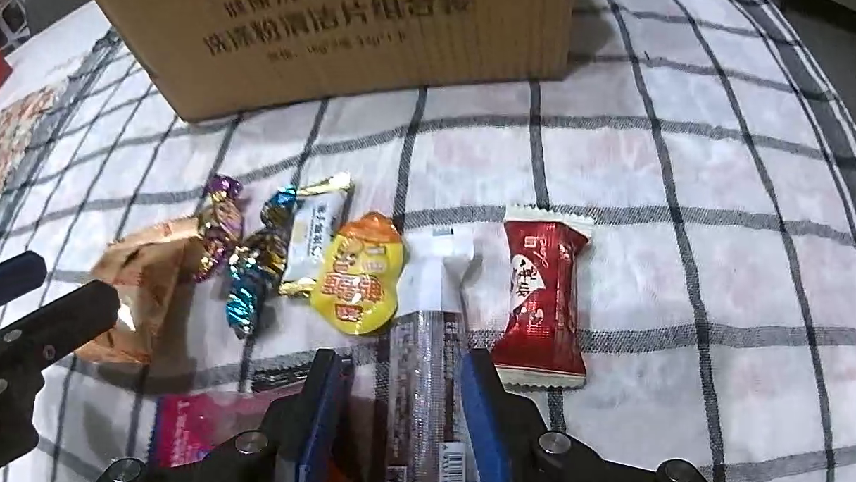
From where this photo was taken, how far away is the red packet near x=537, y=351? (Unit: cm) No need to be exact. 13 cm
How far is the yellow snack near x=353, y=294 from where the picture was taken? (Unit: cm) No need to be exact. 15 cm
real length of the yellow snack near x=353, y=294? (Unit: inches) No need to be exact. 2 in
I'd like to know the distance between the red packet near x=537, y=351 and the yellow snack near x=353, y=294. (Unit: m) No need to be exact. 0.07 m
